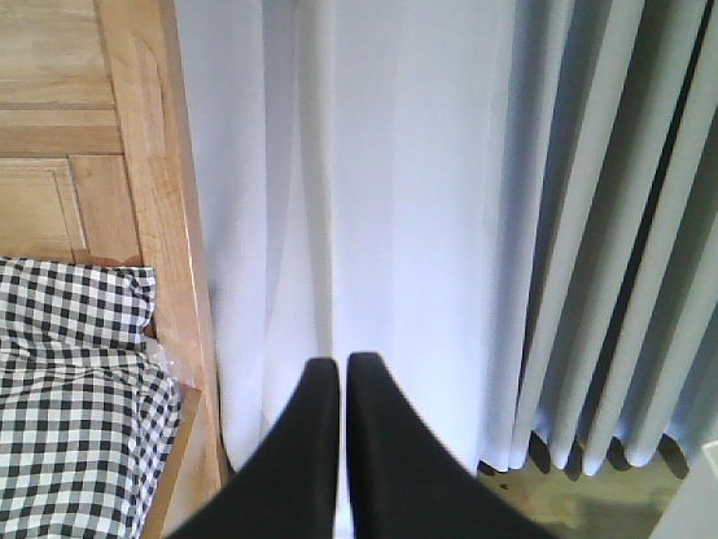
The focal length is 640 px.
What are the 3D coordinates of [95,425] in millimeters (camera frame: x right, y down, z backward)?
(-264, 156, -648)

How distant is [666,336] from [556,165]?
0.397m

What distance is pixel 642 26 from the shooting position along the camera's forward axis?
35.38 inches

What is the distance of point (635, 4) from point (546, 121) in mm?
178

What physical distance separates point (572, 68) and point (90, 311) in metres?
0.720

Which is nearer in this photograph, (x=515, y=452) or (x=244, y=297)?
(x=244, y=297)

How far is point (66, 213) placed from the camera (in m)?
0.765

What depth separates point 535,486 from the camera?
1.283 meters

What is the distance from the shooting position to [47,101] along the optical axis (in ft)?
2.264

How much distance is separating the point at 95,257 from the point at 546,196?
2.132 feet

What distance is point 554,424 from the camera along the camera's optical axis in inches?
49.20

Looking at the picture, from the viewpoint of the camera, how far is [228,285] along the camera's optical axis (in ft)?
2.992

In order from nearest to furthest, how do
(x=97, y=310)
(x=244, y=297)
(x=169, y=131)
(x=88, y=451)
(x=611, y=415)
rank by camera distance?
(x=88, y=451), (x=169, y=131), (x=97, y=310), (x=244, y=297), (x=611, y=415)

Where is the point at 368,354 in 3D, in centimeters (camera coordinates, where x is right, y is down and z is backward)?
(0.2, 1.6, -12.2)

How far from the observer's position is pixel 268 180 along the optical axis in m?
0.879

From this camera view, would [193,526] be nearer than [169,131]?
Yes

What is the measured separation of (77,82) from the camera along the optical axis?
68.0 cm

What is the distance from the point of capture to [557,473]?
131.3cm

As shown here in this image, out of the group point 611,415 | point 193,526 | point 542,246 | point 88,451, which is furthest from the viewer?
point 611,415

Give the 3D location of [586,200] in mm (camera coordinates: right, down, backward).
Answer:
(341, -105, -979)

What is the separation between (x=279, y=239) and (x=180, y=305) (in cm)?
16.8

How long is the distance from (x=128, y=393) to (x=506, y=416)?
28.45 inches

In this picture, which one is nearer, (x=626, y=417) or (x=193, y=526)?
(x=193, y=526)
